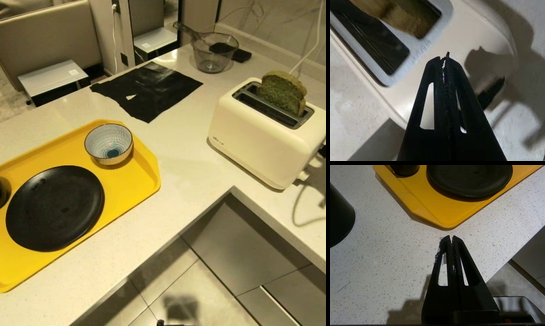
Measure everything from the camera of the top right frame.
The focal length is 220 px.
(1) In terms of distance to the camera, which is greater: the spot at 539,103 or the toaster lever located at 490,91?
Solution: the spot at 539,103
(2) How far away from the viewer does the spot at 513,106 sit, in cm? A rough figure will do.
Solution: 31 cm
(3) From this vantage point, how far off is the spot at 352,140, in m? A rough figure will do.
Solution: 0.39 m
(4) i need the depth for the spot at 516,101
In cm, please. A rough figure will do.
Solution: 31 cm
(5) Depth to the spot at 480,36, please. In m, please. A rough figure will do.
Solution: 0.17 m
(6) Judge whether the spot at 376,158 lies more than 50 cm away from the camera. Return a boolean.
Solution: false
